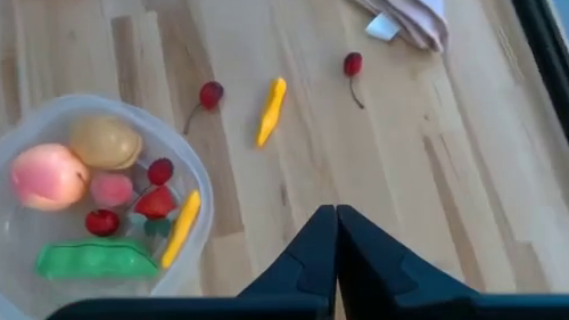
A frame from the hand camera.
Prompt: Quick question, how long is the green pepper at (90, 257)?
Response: 8.1 centimeters.

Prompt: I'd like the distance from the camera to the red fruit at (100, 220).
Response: 28.6 centimeters.

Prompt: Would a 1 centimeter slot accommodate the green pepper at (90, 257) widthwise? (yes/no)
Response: No.

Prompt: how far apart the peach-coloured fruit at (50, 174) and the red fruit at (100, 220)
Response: 4.9 centimeters.

